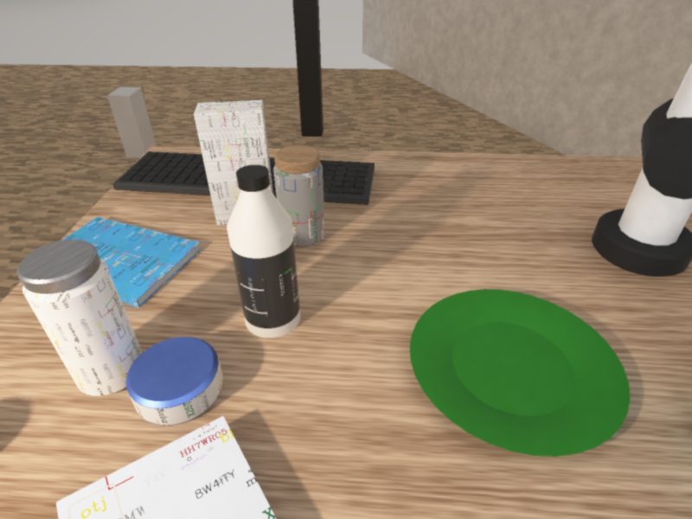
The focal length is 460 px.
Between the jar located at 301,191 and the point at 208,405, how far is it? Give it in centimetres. about 28.3 cm
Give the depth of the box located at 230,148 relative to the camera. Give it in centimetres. about 62.5 cm
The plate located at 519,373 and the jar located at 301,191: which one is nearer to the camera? the plate
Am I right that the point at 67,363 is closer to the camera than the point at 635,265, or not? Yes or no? yes
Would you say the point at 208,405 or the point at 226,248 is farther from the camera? the point at 226,248
